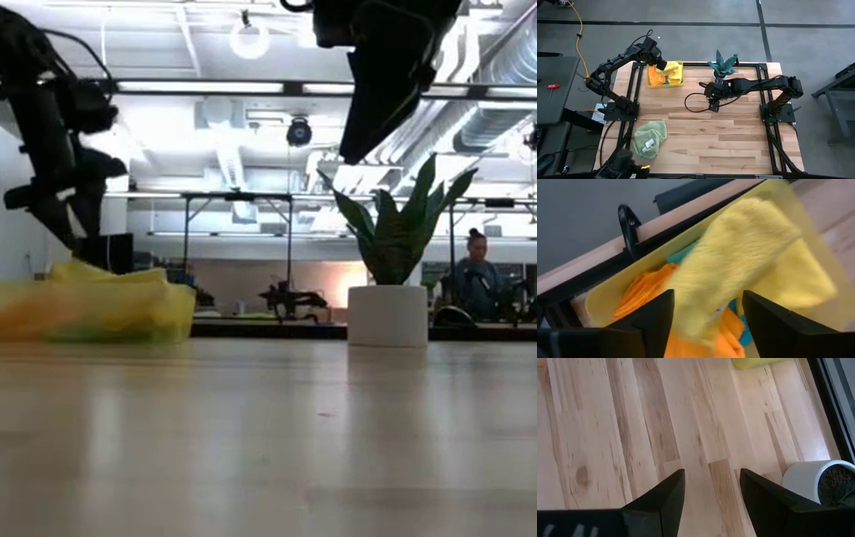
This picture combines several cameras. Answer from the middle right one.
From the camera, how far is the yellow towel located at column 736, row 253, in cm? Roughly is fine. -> Close to 16 cm.
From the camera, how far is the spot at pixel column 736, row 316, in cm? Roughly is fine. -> Close to 21 cm.
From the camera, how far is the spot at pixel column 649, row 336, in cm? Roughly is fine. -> Close to 6 cm.
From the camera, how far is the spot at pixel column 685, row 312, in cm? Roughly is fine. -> Close to 16 cm.
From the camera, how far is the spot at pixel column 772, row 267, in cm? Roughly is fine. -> Close to 19 cm.
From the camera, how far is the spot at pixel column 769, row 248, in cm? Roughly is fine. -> Close to 16 cm.
